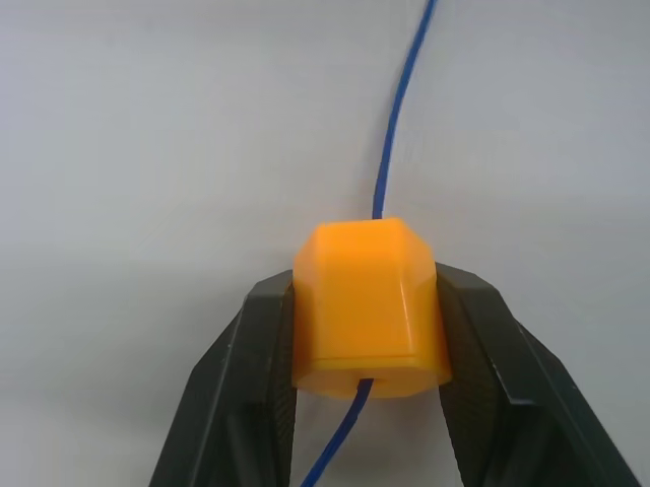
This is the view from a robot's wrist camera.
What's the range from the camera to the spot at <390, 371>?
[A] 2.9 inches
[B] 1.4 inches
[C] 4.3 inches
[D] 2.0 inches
[A] 2.9 inches
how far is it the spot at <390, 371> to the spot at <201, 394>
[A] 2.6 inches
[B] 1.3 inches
[B] 1.3 inches
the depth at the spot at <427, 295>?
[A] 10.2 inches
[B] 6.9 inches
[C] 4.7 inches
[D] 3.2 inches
[D] 3.2 inches
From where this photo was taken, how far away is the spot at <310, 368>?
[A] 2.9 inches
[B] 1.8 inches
[A] 2.9 inches
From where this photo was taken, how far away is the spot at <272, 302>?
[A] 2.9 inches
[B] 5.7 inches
[A] 2.9 inches
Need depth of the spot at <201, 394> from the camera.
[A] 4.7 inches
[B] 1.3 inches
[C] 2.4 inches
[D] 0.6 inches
[C] 2.4 inches
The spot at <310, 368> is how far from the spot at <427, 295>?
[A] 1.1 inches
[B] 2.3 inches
[A] 1.1 inches
